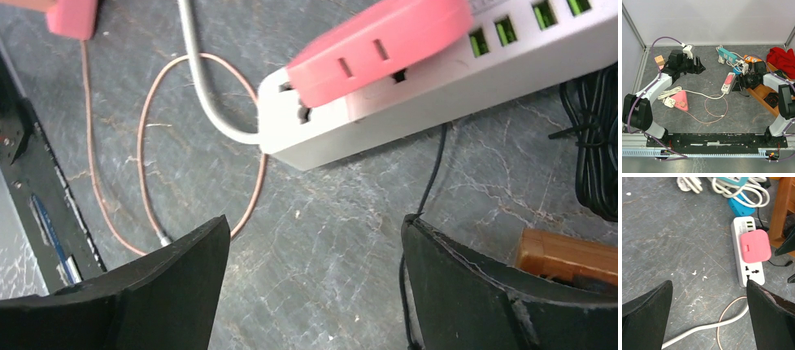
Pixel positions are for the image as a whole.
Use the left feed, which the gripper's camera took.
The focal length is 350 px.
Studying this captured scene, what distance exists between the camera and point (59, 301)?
0.205 ft

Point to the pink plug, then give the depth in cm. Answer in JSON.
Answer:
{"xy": [382, 41], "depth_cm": 10.7}

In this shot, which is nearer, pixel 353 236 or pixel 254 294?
pixel 353 236

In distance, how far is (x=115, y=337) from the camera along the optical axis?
6.6 cm

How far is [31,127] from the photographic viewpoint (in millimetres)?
429

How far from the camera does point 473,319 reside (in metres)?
0.08

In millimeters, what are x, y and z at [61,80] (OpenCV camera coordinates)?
(-267, -102, 388)

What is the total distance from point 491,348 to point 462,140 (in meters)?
0.12

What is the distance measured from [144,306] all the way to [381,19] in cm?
9.9

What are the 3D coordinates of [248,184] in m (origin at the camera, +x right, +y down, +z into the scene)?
(-0.042, 0.007, 0.248)

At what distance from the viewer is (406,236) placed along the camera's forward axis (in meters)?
0.14

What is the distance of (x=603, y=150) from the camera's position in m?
0.13

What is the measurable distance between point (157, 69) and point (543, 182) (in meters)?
0.29

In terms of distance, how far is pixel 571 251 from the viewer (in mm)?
123

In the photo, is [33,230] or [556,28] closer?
[556,28]

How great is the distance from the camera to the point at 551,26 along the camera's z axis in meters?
0.12

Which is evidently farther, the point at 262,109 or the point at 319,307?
the point at 319,307

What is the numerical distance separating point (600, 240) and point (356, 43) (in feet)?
0.43
